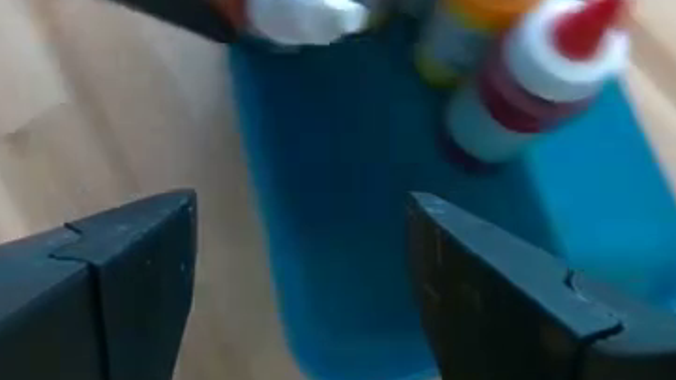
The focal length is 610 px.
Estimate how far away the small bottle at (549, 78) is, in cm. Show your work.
Actual span ≈ 3.3 cm
Edge pixels: (507, 33), (580, 111)
Apparent span = √((580 - 507)² + (111 - 33)²) = 107 px
Distance from the camera = focal length × actual span / apparent span = 610 × 3.3 / 107 = 18.8 cm
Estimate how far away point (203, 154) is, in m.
0.273
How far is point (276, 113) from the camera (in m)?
0.275
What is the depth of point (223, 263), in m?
0.258
